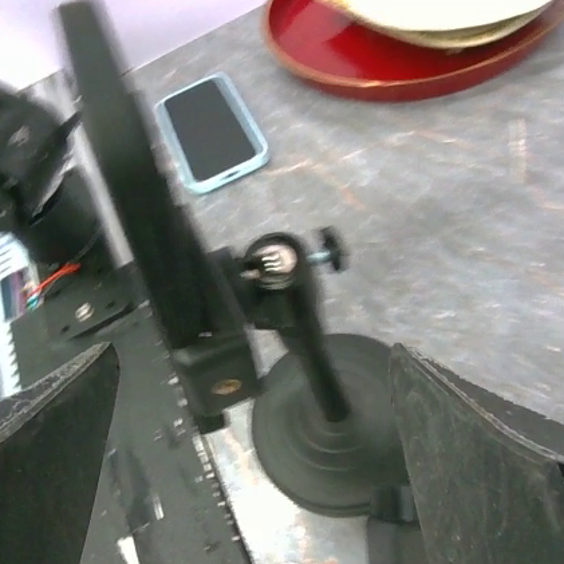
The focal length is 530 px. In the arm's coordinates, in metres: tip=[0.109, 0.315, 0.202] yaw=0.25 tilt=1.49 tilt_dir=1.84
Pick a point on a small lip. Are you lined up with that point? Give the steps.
Small lip: pixel (314, 75)
Going straight down, the gripper lands at: (256, 363)
Gap right in the picture: about 0.016 m
Gap up in the picture: about 0.366 m
Picture right, in the arm's axes = (cos(yaw), sin(yaw)) = (cos(0.25), sin(0.25)) = (0.969, 0.247)
Picture up, in the arm's axes = (-sin(yaw), cos(yaw)) = (-0.247, 0.969)
Move = gap right * picture right + gap up * picture up = 0.016 * (0.969, 0.247) + 0.366 * (-0.247, 0.969) = (-0.075, 0.359) m
New position = tip + move = (0.109, 0.315) + (-0.075, 0.359) = (0.034, 0.674) m
Length of the move = sqrt((-0.075)^2 + 0.359^2) = 0.367 m
Lined up (within 0.02 m)? 0.367 >= 0.02, so no
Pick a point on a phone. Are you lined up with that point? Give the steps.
Phone: pixel (216, 142)
Going straight down, the gripper lands at: (256, 363)
Gap right in the picture: about -0.081 m
Gap up in the picture: about 0.321 m
Picture right, in the arm's axes = (cos(yaw), sin(yaw)) = (cos(0.25), sin(0.25)) = (0.969, 0.247)
Picture up, in the arm's axes = (-sin(yaw), cos(yaw)) = (-0.247, 0.969)
Move = gap right * picture right + gap up * picture up = -0.081 * (0.969, 0.247) + 0.321 * (-0.247, 0.969) = (-0.158, 0.291) m
New position = tip + move = (0.109, 0.315) + (-0.158, 0.291) = (-0.049, 0.606) m
Length of the move = sqrt((-0.158)^2 + 0.291^2) = 0.331 m
Lined up (within 0.02 m)? 0.331 >= 0.02, so no
